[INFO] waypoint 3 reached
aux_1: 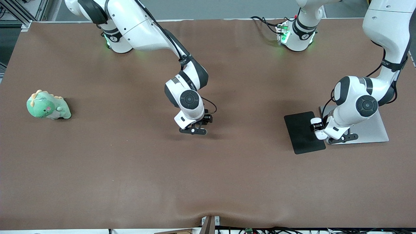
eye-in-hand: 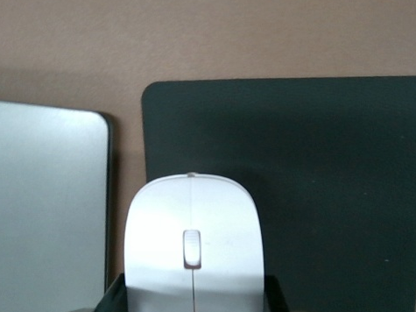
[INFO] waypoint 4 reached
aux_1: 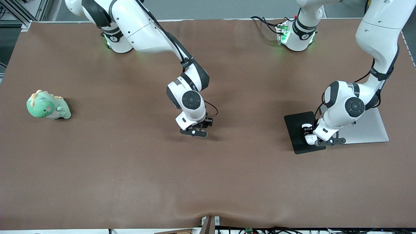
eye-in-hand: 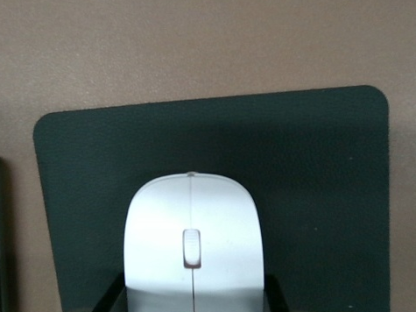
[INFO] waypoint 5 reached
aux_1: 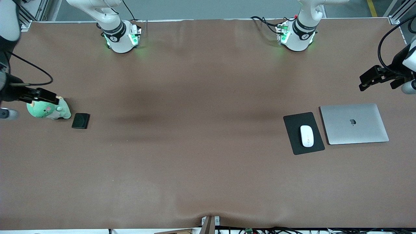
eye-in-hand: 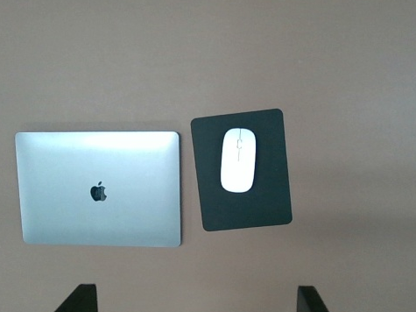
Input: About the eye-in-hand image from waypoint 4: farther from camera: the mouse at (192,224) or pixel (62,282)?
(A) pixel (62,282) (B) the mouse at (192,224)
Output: A
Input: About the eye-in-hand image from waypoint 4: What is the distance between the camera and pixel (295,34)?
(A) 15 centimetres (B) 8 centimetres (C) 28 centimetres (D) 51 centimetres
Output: A
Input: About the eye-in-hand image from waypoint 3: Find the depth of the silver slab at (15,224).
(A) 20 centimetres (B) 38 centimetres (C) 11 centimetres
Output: A
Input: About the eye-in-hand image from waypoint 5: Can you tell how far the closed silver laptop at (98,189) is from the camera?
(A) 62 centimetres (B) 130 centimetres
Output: A
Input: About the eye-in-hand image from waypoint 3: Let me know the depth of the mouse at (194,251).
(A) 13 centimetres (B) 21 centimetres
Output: A
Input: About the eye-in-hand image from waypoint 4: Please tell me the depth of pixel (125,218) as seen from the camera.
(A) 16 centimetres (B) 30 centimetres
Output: A
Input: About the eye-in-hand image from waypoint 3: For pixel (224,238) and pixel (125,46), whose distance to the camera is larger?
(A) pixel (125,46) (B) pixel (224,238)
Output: A
